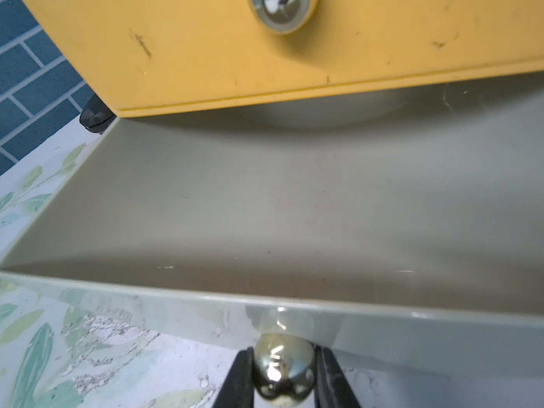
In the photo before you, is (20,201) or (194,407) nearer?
(194,407)

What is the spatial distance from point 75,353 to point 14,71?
0.430 meters

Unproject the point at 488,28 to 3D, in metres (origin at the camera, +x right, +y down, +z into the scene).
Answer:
(0.064, -0.048, 0.077)

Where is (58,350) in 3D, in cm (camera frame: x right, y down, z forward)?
(-15.3, 9.8, 18.8)

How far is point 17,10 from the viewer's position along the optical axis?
386 mm

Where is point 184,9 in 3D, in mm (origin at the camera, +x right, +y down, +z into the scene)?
(-31, -65, 96)

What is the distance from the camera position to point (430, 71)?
0.290 ft

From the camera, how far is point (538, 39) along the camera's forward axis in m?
0.076

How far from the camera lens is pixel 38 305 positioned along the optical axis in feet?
0.711

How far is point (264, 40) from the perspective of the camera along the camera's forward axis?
95 millimetres

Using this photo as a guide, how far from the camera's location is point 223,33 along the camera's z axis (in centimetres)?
9.8

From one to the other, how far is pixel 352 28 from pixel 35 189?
15.34 inches

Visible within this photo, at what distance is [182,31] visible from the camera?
0.102 meters

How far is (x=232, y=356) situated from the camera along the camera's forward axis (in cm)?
15.6

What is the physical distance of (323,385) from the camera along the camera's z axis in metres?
0.075

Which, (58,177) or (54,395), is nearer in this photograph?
(54,395)

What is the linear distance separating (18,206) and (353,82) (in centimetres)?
38.8

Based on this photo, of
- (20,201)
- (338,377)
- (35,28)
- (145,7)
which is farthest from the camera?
(35,28)

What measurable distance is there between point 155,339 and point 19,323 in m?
0.128

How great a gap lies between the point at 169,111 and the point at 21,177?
34.4 cm

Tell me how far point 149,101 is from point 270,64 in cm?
6.7

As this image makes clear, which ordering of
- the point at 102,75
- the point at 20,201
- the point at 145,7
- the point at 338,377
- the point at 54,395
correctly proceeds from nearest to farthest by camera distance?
the point at 338,377, the point at 145,7, the point at 102,75, the point at 54,395, the point at 20,201

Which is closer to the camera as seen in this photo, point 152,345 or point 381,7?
point 381,7
